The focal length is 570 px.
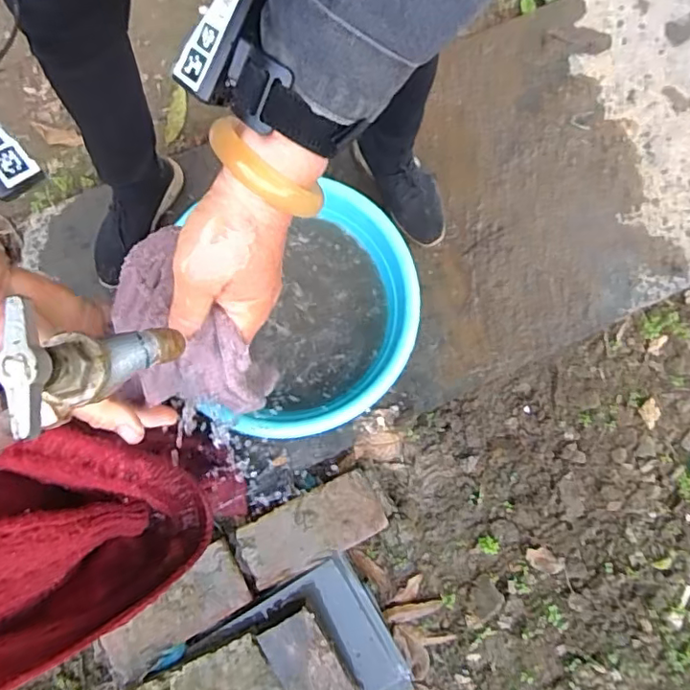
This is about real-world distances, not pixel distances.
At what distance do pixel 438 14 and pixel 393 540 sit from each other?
925 millimetres

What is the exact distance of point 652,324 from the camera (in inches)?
43.42

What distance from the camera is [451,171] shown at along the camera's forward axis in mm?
1136

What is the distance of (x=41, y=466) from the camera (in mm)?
336

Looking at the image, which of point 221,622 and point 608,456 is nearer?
point 221,622

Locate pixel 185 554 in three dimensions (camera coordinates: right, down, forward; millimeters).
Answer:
(-141, 185, 501)

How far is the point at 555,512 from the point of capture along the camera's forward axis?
3.481 ft

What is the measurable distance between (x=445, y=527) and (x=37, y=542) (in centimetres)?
81.8

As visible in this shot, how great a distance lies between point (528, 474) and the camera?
1.064 m

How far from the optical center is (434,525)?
104.1 centimetres

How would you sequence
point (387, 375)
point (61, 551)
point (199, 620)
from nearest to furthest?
1. point (61, 551)
2. point (387, 375)
3. point (199, 620)

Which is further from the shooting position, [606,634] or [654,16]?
[654,16]

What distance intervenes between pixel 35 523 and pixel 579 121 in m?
1.203

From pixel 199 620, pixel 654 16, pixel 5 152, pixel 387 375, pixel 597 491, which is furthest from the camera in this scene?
pixel 654 16

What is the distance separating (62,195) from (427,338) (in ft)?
2.481

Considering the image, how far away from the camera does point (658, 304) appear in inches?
43.88

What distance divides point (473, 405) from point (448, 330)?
0.498 feet

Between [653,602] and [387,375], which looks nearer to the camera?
[387,375]

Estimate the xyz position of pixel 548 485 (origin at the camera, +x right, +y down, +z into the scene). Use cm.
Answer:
(38.3, 26.4, 106.4)

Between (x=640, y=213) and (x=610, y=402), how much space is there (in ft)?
1.271

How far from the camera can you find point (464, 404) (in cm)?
107.1

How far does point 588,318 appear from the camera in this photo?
1.095 metres

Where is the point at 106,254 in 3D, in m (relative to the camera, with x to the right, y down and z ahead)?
(-0.455, -0.173, 1.081)
